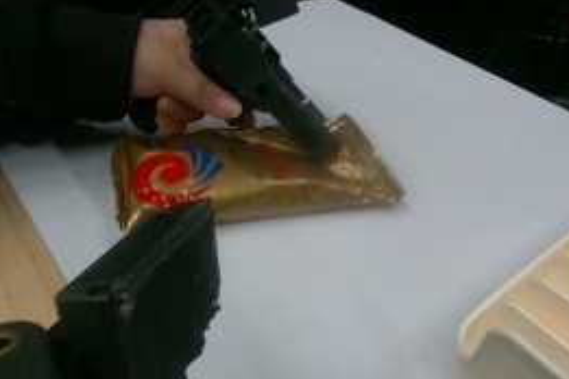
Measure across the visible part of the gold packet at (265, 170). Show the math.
Actual size ≈ 18.3 cm
Endpoints: (113, 184), (382, 160)
Apparent size = √((382 − 113)² + (184 − 160)²) = 270 px
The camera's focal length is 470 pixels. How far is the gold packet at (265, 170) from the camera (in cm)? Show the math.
Distance from the camera = focal length × actual size ÷ apparent size = 470 × 18.3 ÷ 270 = 31.9 cm
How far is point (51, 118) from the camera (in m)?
0.328
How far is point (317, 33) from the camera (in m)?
0.610
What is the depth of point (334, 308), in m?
0.281
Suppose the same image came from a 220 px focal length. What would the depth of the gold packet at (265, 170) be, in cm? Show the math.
Distance from the camera = focal length × actual size ÷ apparent size = 220 × 18.3 ÷ 270 = 14.9 cm
